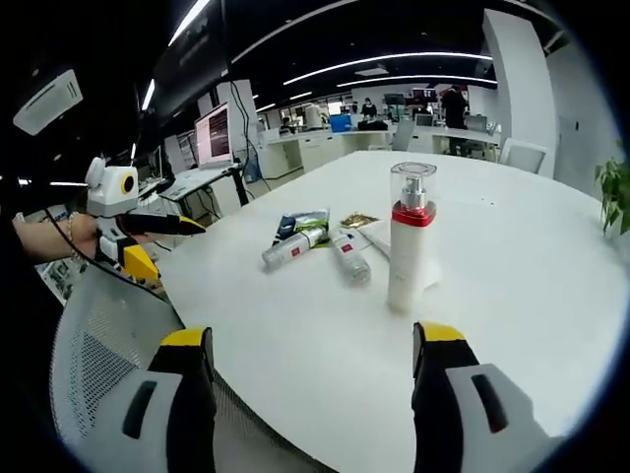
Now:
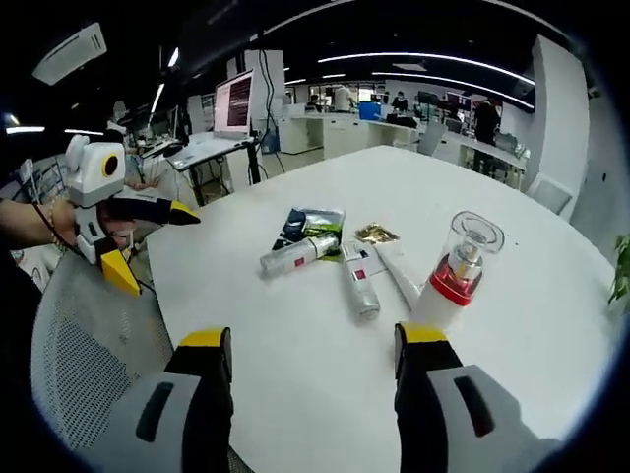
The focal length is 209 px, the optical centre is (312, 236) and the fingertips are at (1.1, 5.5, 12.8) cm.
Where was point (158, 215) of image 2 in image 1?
[169, 229]
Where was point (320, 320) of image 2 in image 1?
[320, 291]
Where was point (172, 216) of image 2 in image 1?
[181, 228]
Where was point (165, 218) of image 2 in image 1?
[175, 230]
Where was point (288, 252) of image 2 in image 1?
[285, 245]
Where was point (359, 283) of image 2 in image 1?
[348, 253]
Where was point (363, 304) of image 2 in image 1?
[354, 269]
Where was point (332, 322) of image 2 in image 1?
[329, 292]
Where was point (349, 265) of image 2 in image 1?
[337, 243]
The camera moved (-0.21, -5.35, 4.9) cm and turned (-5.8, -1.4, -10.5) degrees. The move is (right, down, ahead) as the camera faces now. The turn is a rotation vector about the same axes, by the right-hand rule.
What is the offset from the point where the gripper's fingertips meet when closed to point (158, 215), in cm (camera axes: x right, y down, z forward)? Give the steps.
In image 1: (169, 229)
Lens distortion: too large to triangulate
Depth by eye ≈ 21.9 cm
Right of the camera ≈ -20.2 cm
Down from the camera ≈ -2.8 cm
Offset = (right, down, depth) - fingertips = (-20.2, -2.8, 21.9) - (1.1, 5.5, 12.8) = (-21.3, -8.3, 9.1) cm
Would the fingertips close on that exact spot? no
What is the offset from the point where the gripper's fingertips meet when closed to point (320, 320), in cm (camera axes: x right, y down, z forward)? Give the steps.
In image 1: (320, 291)
Lens distortion: too large to triangulate
Depth by eye ≈ 24.3 cm
Right of the camera ≈ 1.0 cm
Down from the camera ≈ 10.4 cm
Offset = (right, down, depth) - fingertips = (1.0, 10.4, 24.3) - (1.1, 5.5, 12.8) = (-0.1, 4.9, 11.5) cm
Would the fingertips close on that exact spot? no
